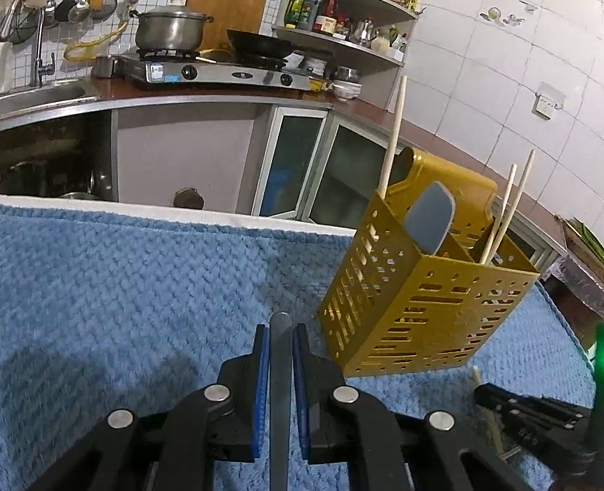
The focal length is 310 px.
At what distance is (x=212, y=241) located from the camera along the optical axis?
31.8 cm

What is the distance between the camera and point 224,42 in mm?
1257

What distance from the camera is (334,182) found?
1424 mm

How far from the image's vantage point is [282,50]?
111.8 cm

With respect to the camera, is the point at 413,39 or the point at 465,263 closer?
the point at 465,263

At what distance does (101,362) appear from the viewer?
176 mm

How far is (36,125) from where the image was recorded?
0.574 m

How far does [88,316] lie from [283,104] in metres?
1.081

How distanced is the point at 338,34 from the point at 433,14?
0.578 m

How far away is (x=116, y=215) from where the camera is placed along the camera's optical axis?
0.968 ft

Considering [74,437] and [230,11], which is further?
[230,11]

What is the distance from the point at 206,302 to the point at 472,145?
5.308 feet

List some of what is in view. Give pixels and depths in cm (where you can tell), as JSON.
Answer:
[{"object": "lidded steel pot", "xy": [170, 28], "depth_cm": 77.7}, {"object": "grey flat-handled utensil", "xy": [429, 225], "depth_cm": 16.3}, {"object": "blue towel", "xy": [69, 320], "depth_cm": 19.0}, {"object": "grey spoon", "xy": [279, 446], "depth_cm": 9.8}, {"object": "steel sink", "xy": [24, 101]}]

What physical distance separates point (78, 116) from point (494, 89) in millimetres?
1765

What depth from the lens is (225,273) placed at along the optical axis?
0.288 metres

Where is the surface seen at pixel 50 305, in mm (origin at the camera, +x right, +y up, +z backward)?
(-207, -47, -192)

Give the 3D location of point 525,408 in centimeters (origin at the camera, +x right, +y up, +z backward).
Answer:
(18.4, -12.7, -17.6)

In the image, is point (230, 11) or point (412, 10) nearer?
point (230, 11)
